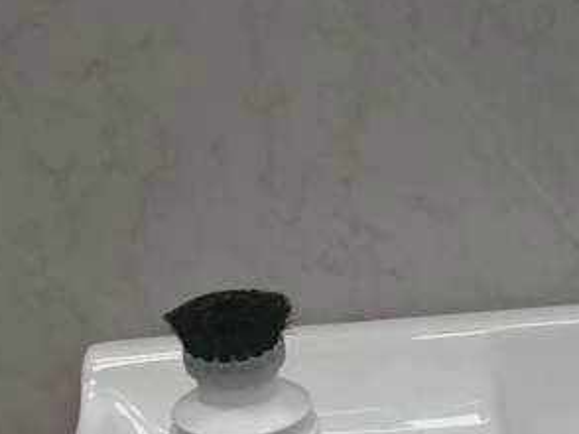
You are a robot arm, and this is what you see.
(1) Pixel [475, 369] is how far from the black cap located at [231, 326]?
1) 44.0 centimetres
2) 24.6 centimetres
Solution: 2) 24.6 centimetres
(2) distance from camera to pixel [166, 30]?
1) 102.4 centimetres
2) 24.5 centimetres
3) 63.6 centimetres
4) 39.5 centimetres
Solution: 4) 39.5 centimetres
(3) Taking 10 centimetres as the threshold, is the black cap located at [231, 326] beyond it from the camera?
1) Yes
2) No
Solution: 1) Yes
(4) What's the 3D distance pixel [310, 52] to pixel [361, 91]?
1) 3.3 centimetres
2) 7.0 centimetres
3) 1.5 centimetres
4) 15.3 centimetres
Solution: 1) 3.3 centimetres
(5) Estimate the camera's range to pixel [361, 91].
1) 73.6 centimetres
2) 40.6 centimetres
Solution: 2) 40.6 centimetres
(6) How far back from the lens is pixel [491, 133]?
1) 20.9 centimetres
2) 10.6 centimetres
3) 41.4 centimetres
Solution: 3) 41.4 centimetres
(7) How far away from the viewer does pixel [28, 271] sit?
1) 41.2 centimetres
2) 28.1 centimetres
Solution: 1) 41.2 centimetres
